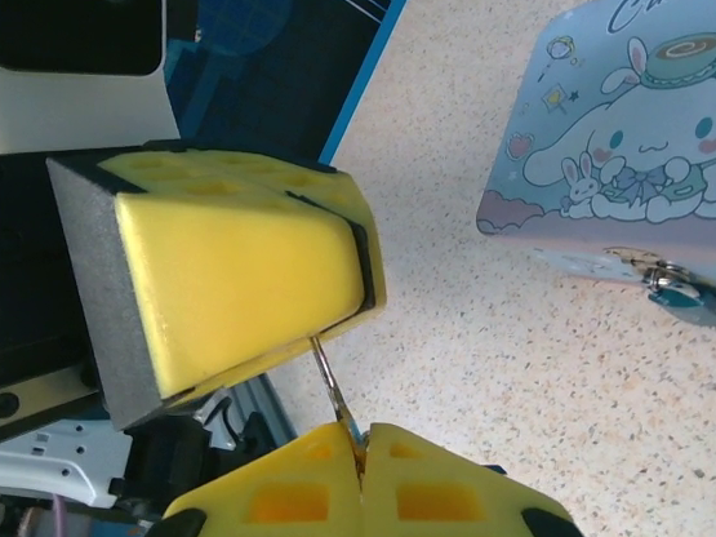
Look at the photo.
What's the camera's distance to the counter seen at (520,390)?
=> 30.1 cm
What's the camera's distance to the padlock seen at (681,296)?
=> 21.2 cm
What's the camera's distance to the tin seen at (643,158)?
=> 19.8 cm
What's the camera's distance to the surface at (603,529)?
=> 23.4 cm
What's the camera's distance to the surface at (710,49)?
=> 18.9 cm
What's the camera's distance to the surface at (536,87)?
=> 26.6 cm
